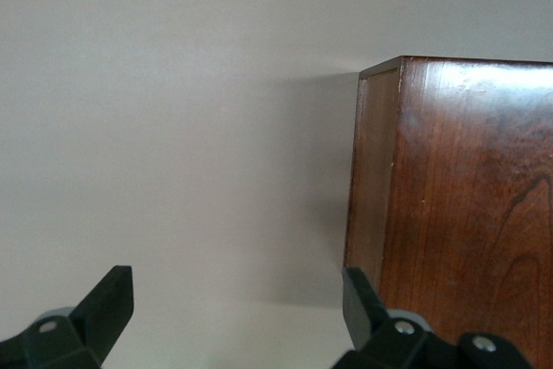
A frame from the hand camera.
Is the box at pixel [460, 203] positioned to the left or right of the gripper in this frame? Right.
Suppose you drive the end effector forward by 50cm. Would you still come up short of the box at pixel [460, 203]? No.
